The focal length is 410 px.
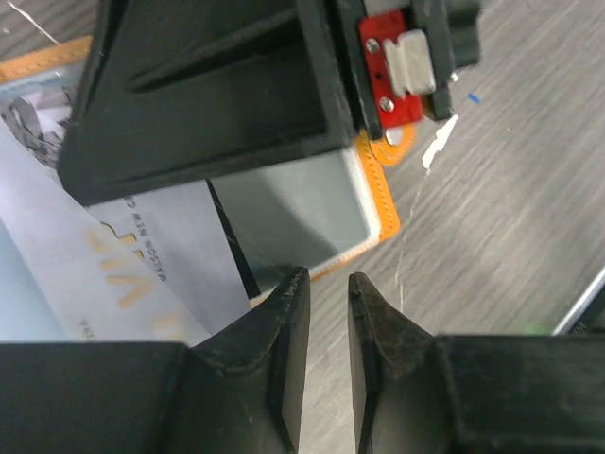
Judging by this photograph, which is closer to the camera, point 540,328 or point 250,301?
point 250,301

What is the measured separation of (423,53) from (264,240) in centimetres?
9.7

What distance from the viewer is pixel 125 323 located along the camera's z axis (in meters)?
0.130

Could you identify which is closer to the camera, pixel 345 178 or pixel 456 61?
pixel 456 61

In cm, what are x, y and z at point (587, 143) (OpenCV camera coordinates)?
(16.6, -4.9, 22.4)

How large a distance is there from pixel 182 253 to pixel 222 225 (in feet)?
0.055

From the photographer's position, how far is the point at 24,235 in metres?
0.117

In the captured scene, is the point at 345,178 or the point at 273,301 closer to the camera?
the point at 273,301

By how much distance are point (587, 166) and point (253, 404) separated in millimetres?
254

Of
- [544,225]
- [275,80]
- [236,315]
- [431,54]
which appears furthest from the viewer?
[544,225]

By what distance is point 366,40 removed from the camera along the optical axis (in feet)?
0.223

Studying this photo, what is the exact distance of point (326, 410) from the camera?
185 millimetres

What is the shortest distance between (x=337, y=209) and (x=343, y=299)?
4.4cm

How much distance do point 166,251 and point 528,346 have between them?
0.117 meters

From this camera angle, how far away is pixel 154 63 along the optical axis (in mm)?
90

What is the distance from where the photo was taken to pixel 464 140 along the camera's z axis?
18.6cm

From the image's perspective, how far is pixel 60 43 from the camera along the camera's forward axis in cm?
12.0

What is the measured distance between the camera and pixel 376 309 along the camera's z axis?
101 millimetres

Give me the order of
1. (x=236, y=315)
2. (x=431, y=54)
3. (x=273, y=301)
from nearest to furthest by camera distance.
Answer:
(x=431, y=54)
(x=273, y=301)
(x=236, y=315)

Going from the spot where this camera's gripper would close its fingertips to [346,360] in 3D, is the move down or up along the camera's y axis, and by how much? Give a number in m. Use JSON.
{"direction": "down", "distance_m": 0.042}

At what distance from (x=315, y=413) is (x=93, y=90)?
0.153 meters

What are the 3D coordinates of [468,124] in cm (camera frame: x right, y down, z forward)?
(7.8, -4.8, 18.6)

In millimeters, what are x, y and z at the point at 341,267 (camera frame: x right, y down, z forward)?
(17, 17, 172)

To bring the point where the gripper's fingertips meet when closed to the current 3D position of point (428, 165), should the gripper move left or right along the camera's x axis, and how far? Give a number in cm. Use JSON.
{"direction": "right", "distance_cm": 4.8}

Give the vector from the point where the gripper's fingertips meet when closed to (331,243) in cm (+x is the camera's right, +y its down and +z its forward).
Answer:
(0.2, -1.2, 0.9)

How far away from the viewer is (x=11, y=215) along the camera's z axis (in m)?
0.115

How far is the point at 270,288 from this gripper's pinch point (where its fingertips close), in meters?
0.021
